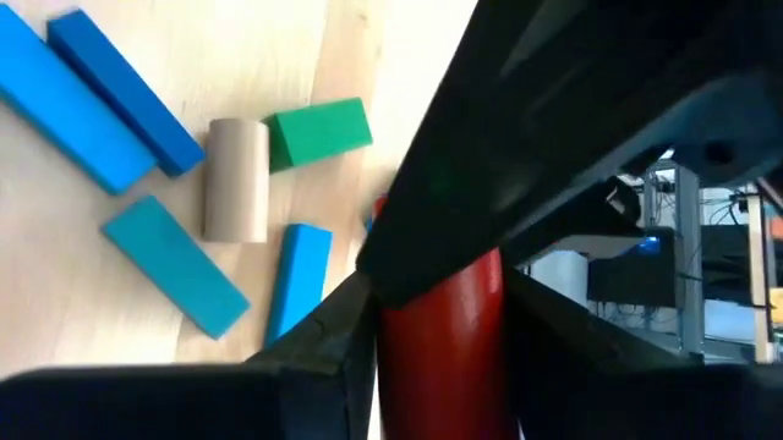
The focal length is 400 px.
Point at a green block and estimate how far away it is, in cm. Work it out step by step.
Pixel: (316, 132)
Endpoints: (310, 107), (322, 158)
Span in pixels = √((322 - 310)² + (158 - 107)²) = 52 px
True span ≈ 2.9 cm
Distance from the camera = focal length × true span / span in pixels = 400 × 2.9 / 52 = 22.3 cm
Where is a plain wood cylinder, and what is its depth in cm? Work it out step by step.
Pixel: (237, 142)
Endpoints: (235, 241), (239, 120)
Span in pixels = √((239 - 235)² + (241 - 120)²) = 121 px
True span ≈ 6.0 cm
Distance from the camera = focal length × true span / span in pixels = 400 × 6.0 / 121 = 19.8 cm
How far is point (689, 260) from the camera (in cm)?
243.1
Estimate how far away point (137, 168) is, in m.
0.174
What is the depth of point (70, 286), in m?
0.167
